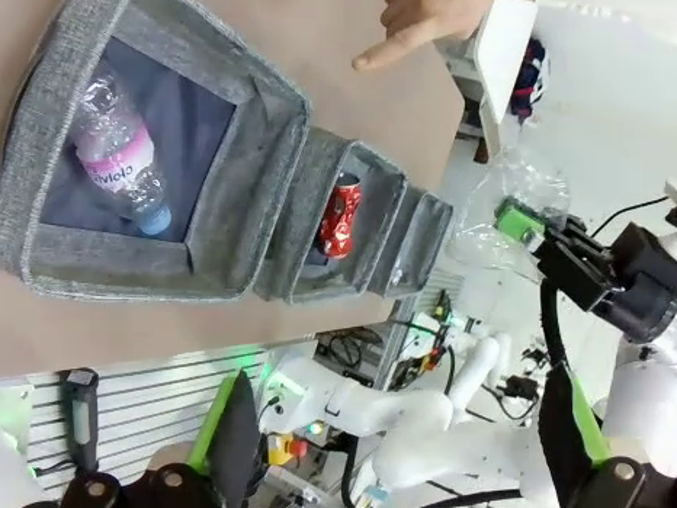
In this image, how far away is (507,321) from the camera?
11.987 ft

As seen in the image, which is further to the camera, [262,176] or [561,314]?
[561,314]

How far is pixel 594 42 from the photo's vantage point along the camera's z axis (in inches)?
97.30

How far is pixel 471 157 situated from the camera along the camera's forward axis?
12.574ft

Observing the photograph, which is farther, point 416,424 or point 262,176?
point 416,424

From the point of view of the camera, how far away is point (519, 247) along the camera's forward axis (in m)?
0.426

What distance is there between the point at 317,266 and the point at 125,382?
1.162 feet

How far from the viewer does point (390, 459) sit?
39.42 inches

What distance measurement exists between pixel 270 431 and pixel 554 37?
8.495ft

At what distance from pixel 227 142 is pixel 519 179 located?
0.299 m

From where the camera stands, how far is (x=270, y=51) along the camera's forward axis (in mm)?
557

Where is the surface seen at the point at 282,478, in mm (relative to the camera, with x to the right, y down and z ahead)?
(-153, 593, 1304)

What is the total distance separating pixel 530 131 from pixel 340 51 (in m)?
3.415

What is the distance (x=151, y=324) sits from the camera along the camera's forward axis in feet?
1.786

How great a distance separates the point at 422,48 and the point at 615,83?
8.338 ft

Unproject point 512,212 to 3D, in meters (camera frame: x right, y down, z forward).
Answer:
(0.142, -0.034, 0.416)

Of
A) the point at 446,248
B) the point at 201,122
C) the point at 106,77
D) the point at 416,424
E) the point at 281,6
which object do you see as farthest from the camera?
the point at 446,248

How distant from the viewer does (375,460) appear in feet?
3.361

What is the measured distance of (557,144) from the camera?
363.5cm

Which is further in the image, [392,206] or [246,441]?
[392,206]

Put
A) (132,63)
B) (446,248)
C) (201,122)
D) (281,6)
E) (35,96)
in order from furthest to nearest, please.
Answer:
(446,248) > (281,6) > (201,122) > (132,63) > (35,96)

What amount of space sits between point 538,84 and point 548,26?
357 mm

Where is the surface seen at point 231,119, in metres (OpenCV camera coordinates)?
(-0.113, -0.140, 0.533)
